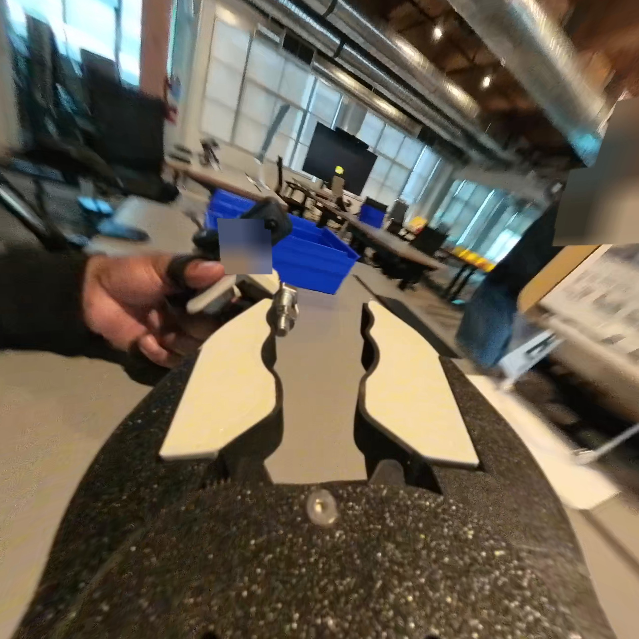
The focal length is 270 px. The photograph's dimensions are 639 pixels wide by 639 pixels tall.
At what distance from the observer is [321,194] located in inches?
171.03

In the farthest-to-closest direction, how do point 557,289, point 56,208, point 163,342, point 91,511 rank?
point 56,208 → point 557,289 → point 163,342 → point 91,511

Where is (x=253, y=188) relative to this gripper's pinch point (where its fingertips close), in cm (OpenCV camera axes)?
(-47.8, -93.6, 178.9)

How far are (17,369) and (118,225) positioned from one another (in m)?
0.362

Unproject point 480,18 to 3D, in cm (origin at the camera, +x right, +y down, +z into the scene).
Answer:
(136.8, -255.6, 227.9)

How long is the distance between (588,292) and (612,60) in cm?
508.0

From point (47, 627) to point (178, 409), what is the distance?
0.038m

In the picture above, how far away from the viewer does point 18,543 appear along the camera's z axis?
13.6 centimetres

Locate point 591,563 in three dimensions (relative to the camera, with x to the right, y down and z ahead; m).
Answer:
(0.272, 0.244, 0.268)

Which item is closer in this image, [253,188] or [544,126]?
[253,188]

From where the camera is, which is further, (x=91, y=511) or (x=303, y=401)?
(x=303, y=401)

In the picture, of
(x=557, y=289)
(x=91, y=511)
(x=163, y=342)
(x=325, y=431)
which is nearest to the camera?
(x=91, y=511)

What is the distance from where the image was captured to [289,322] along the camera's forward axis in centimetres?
16.0

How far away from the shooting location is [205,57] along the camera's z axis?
4.727m

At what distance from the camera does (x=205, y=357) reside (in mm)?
87

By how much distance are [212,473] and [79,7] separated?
19.494 ft

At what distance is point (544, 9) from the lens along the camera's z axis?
2.234 metres

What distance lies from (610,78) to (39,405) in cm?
589.7

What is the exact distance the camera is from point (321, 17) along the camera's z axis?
12.479ft

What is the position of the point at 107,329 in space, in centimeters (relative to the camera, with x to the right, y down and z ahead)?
(-17.4, 0.8, 21.9)

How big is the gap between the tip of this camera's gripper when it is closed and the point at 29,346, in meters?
0.255

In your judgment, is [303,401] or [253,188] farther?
[253,188]

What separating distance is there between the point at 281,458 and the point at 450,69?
20.304 feet

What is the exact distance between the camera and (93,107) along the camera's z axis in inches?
69.83

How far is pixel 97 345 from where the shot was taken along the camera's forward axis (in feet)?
0.834

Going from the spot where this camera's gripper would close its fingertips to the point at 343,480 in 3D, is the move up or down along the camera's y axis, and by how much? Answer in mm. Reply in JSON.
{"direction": "down", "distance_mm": 152}

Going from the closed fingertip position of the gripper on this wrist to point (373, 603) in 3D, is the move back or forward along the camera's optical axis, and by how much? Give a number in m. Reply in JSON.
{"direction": "back", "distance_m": 0.105}
